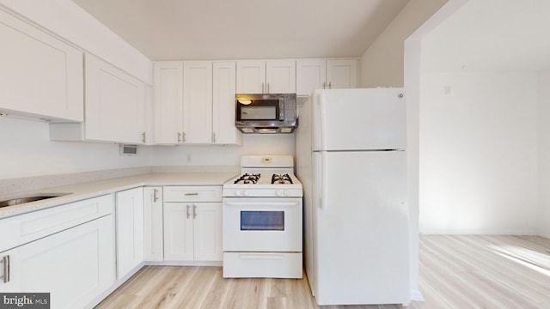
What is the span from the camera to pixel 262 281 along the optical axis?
6.12 feet

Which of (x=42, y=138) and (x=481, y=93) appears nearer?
(x=42, y=138)

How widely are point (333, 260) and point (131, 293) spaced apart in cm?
175

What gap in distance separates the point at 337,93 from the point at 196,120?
1.80 m

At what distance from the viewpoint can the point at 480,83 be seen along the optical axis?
2961 millimetres

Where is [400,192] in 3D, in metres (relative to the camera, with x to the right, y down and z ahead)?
(0.94, 0.29, 1.47)

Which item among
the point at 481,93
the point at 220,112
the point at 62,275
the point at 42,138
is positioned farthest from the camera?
the point at 481,93

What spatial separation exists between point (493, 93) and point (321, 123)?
3393mm

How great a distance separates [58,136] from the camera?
5.43 feet

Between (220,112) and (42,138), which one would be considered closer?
(42,138)

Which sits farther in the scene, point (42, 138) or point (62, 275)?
point (42, 138)

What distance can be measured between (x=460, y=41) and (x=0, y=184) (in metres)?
4.27

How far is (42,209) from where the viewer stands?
112 cm

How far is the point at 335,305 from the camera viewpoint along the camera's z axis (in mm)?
1554

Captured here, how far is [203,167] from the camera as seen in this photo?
282 cm

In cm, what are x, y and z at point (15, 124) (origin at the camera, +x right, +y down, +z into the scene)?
(-194, -22, 146)

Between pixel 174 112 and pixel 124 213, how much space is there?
1317mm

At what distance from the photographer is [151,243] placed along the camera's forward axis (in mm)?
2047

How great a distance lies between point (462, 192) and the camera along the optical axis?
9.80 feet

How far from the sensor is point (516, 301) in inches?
64.4

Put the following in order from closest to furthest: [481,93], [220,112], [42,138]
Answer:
[42,138]
[220,112]
[481,93]

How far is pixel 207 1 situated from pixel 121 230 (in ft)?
6.80

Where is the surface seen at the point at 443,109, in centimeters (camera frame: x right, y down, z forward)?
(257, -69, 298)
